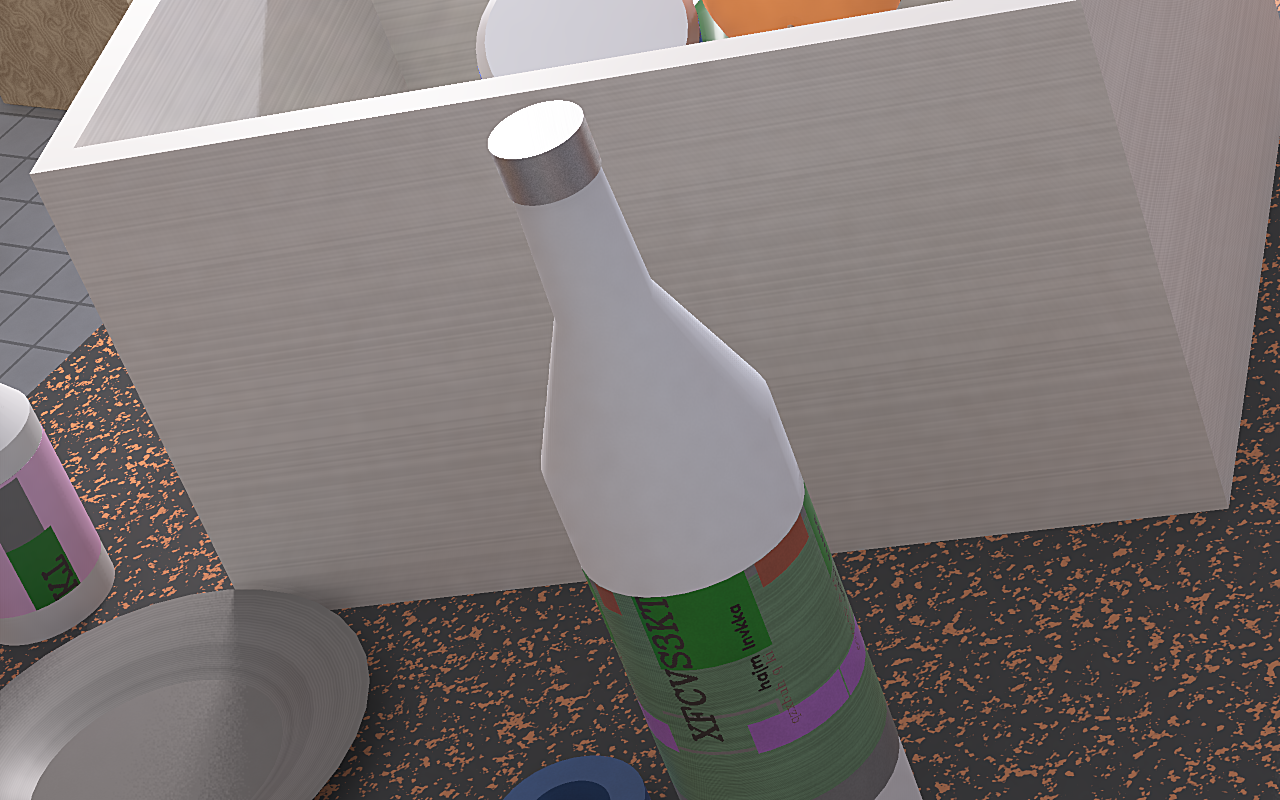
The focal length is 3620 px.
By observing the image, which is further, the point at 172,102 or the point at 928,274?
the point at 172,102

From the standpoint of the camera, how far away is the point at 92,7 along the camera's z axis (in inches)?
123.74

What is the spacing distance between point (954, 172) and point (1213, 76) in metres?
0.182

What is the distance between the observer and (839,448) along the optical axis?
133.5cm

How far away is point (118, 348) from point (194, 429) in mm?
45

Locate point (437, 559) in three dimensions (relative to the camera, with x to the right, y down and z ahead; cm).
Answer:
(-7.9, 6.2, 141.3)

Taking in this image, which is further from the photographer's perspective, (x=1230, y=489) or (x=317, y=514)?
(x=317, y=514)

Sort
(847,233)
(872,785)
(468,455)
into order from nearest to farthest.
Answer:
(872,785) → (847,233) → (468,455)

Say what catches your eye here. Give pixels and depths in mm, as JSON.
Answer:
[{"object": "bottle", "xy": [689, 509], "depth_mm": 1105}]

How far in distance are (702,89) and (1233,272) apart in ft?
0.809

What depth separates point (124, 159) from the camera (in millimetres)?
1322

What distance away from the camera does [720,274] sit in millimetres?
1297

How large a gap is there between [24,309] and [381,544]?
5.407 feet

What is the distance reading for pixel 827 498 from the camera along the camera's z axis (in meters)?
1.351

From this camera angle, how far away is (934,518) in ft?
4.416

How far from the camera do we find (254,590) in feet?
4.729

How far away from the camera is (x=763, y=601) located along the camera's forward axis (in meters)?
1.130

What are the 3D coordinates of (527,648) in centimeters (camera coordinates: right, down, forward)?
(-4.3, 9.5, 138.1)
